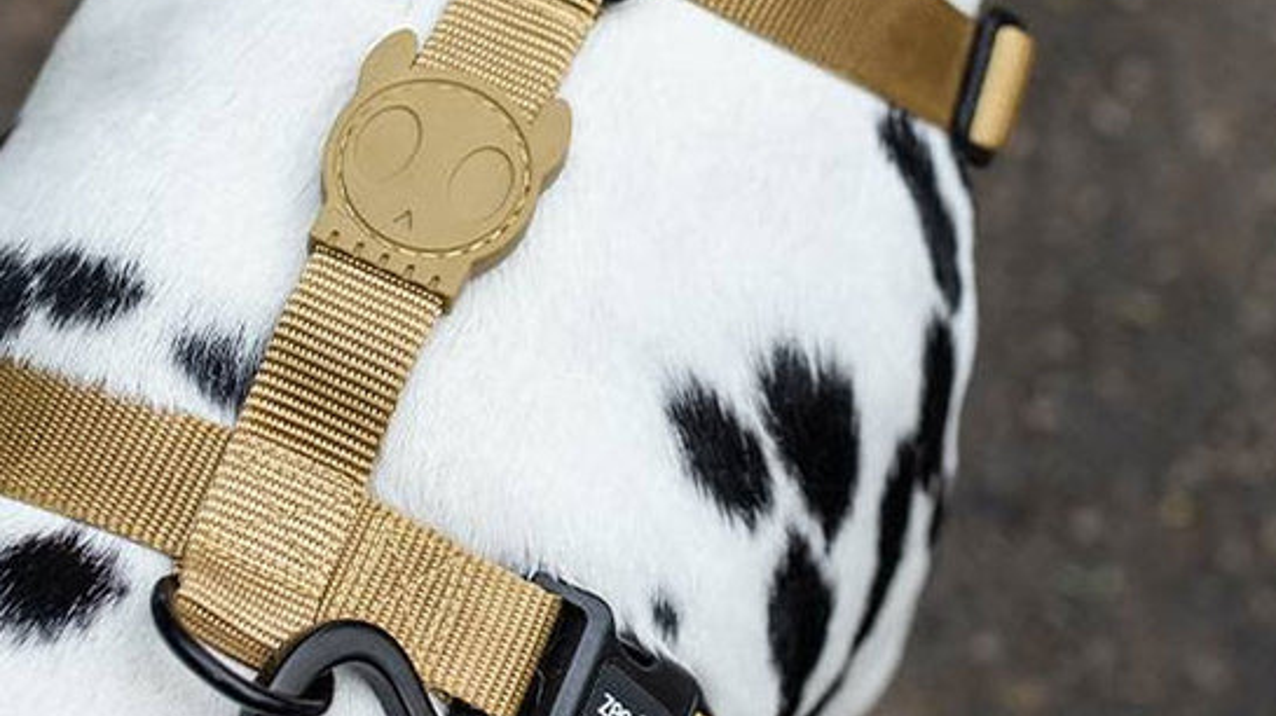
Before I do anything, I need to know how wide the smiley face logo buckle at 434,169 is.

Something like 4.5cm.

